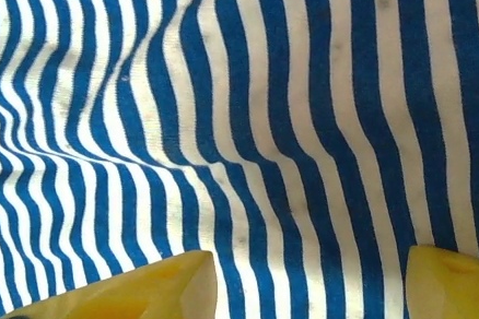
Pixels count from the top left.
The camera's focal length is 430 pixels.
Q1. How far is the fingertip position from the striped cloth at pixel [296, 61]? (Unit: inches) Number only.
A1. 1.8

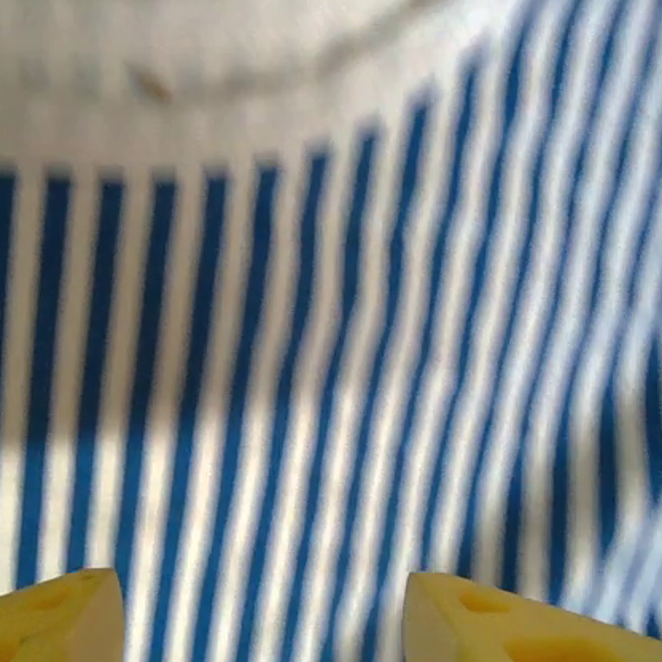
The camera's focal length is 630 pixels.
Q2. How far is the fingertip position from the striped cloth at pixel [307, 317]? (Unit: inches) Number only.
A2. 2.3

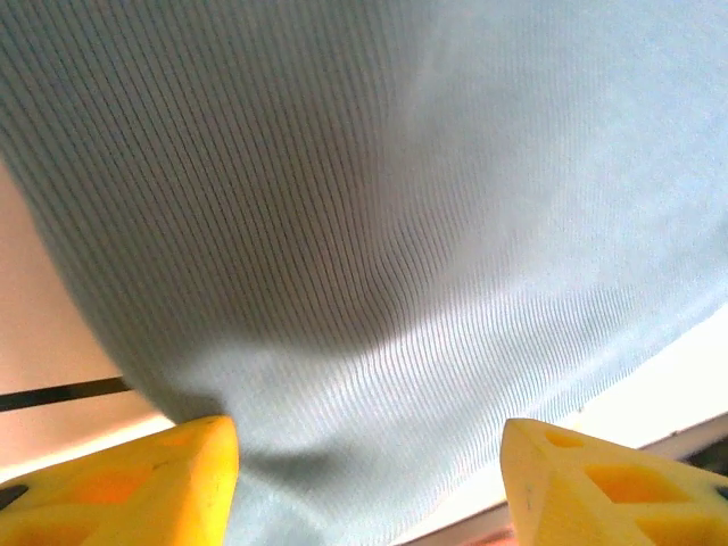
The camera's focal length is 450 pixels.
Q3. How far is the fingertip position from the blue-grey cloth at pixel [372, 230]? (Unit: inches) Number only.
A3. 1.7

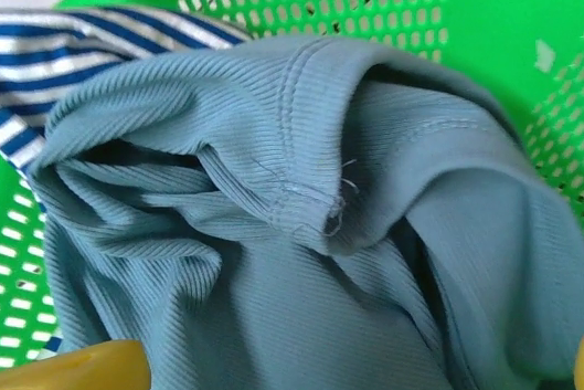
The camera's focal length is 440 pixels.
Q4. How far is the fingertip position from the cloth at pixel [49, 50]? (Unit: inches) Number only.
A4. 6.0

